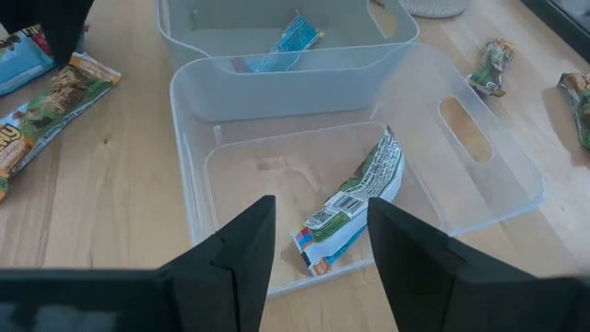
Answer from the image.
Please estimate the fingertips' distance from the white-green bar at column 355, row 199.
A. 98 mm
B. 160 mm
=> A. 98 mm
